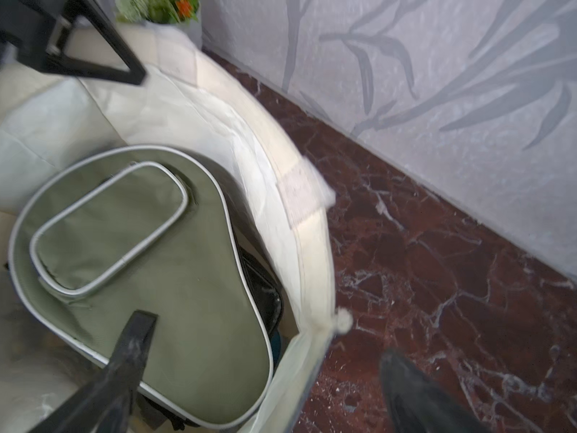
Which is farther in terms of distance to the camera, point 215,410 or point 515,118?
point 515,118

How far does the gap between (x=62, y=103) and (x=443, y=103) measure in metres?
0.54

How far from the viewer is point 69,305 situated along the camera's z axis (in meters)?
0.20

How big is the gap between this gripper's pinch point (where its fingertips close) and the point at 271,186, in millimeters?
121

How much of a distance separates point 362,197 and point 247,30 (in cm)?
45.2

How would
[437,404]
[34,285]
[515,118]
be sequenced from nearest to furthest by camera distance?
[437,404], [34,285], [515,118]

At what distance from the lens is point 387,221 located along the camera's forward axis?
495 mm

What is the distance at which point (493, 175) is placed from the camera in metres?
0.49

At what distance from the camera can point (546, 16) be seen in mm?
335

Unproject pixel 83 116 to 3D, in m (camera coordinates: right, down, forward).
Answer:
(-0.199, -0.091, 0.213)

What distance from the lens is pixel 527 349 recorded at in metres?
0.43

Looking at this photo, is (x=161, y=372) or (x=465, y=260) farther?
(x=465, y=260)

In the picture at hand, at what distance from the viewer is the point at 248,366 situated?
21.0 centimetres

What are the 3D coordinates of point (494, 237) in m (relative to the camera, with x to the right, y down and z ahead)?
(0.383, 0.038, 0.513)

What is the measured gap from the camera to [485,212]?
543 millimetres

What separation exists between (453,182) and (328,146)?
25.6 cm

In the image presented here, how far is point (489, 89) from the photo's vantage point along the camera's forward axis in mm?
410

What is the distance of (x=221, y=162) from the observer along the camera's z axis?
0.864 ft

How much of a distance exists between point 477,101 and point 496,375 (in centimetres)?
39.4

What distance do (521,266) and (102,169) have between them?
679 millimetres

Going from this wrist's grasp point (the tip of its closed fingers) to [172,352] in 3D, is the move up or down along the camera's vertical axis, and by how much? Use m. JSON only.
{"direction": "down", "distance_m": 0.061}

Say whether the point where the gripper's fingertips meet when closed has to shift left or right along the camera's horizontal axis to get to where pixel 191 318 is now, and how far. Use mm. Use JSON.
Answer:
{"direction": "left", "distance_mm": 79}

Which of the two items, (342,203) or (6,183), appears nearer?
(6,183)

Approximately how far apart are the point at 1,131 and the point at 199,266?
198 mm

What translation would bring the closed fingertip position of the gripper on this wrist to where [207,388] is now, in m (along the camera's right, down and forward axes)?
(-0.057, 0.085, 0.104)

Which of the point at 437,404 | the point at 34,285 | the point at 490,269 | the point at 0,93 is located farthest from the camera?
the point at 490,269

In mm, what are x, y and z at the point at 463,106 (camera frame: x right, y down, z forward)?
(283, -168, 443)
